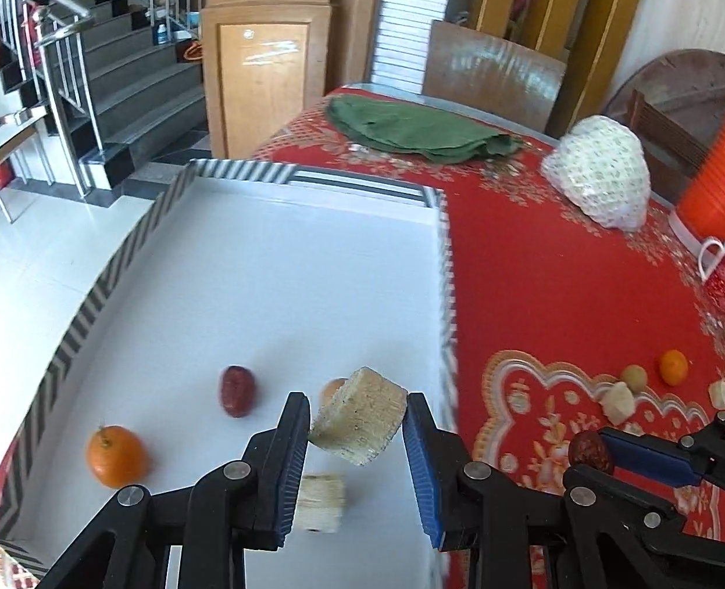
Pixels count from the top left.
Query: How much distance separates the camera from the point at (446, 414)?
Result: The camera depth at the point at (446, 414) is 165 millimeters.
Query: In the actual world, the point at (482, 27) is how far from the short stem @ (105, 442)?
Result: The distance separating the point at (482, 27) and the short stem @ (105, 442) is roughly 1119 millimeters.
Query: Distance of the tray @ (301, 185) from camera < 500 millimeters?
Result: yes
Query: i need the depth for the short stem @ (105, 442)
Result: Relative to the camera, the short stem @ (105, 442) sits at a depth of 126 millimeters.
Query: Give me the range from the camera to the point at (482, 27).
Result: The point at (482, 27) has a depth from the camera of 747 millimeters.
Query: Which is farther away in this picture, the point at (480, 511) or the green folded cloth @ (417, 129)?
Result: Seen from the camera, of the point at (480, 511) and the green folded cloth @ (417, 129) the further one is the green folded cloth @ (417, 129).
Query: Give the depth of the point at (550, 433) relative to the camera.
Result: Looking through the camera, the point at (550, 433) is about 198 millimeters away.
